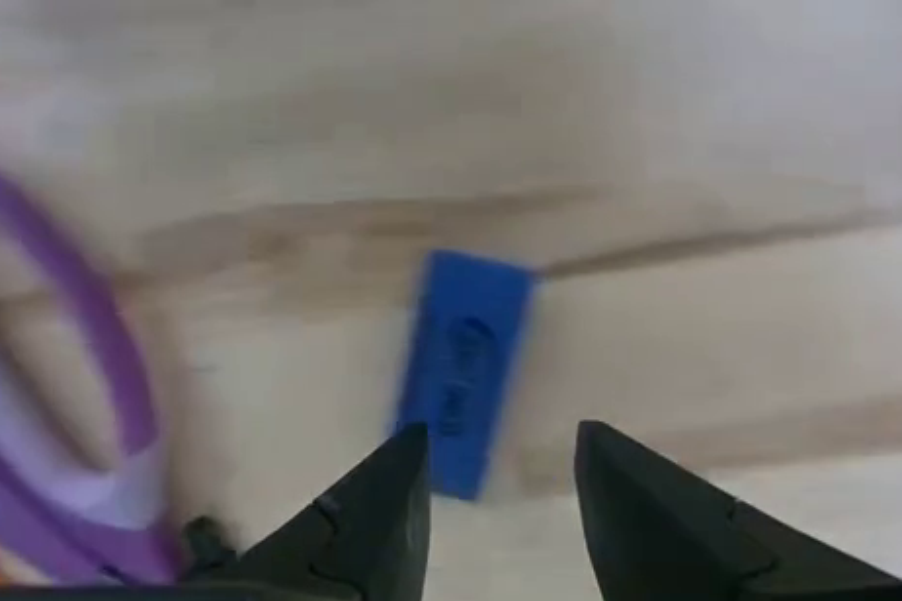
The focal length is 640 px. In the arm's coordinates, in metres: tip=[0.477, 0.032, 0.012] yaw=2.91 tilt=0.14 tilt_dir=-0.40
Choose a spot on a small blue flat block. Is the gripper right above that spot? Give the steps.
Small blue flat block: pixel (467, 371)
Where the gripper would land: (522, 410)
Offset right in the image ≈ -0.011 m
Offset up in the image ≈ 0.009 m
Image right, in the arm's axes = (cos(yaw), sin(yaw)) = (cos(2.91), sin(2.91)) = (-0.973, 0.230)
Image up, in the arm's axes = (-sin(yaw), cos(yaw)) = (-0.230, -0.973)
Move = offset right × image right + offset up × image up = -0.011 × (-0.973, 0.230) + 0.009 × (-0.230, -0.973) = (0.009, -0.011) m
New position = tip + move = (0.477, 0.032) + (0.009, -0.011) = (0.486, 0.021) m
Distance to move = √(0.009² + (-0.011)²) = 0.014 m
Lined up (within 0.02 m)? 0.014 < 0.02, so yes
